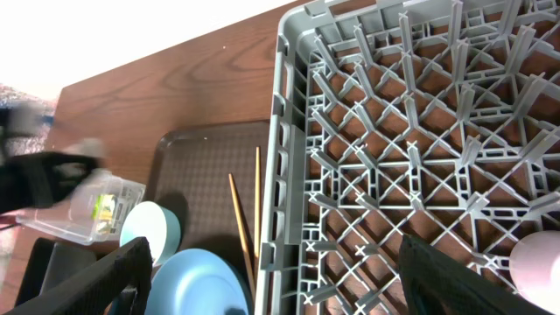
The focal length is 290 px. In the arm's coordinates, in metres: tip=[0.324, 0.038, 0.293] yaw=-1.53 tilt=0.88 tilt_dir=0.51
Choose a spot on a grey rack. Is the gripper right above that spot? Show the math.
Grey rack: at (337, 79)
Where the gripper would land: (394, 256)
Offset right in the image ~ -0.053 m
Offset up in the image ~ 0.259 m
Image right, in the arm's axes = (cos(yaw), sin(yaw)) = (cos(-1.53), sin(-1.53)) = (0.041, -0.999)
Image up, in the arm's axes = (-sin(yaw), cos(yaw)) = (0.999, 0.041)
Move = offset right * image right + offset up * image up = -0.053 * (0.041, -0.999) + 0.259 * (0.999, 0.041) = (0.257, 0.064) m
Goal = tip + move = (0.324, 0.038) + (0.257, 0.064) = (0.581, 0.102) m
Distance to move = sqrt(0.257**2 + 0.064**2) = 0.265 m
Lined up (within 0.02 m)? 0.265 >= 0.02, so no
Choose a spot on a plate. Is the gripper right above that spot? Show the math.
Plate: at (197, 287)
Where the gripper would land: (394, 256)
Offset right in the image ~ -0.305 m
Offset up in the image ~ -0.052 m
Image right, in the arm's axes = (cos(yaw), sin(yaw)) = (cos(-1.53), sin(-1.53)) = (0.041, -0.999)
Image up, in the arm's axes = (-sin(yaw), cos(yaw)) = (0.999, 0.041)
Move = offset right * image right + offset up * image up = -0.305 * (0.041, -0.999) + (-0.052) * (0.999, 0.041) = (-0.064, 0.303) m
Goal = tip + move = (0.324, 0.038) + (-0.064, 0.303) = (0.260, 0.341) m
Distance to move = sqrt((-0.064)**2 + 0.303**2) = 0.310 m
Lined up (within 0.02 m)? 0.310 >= 0.02, so no
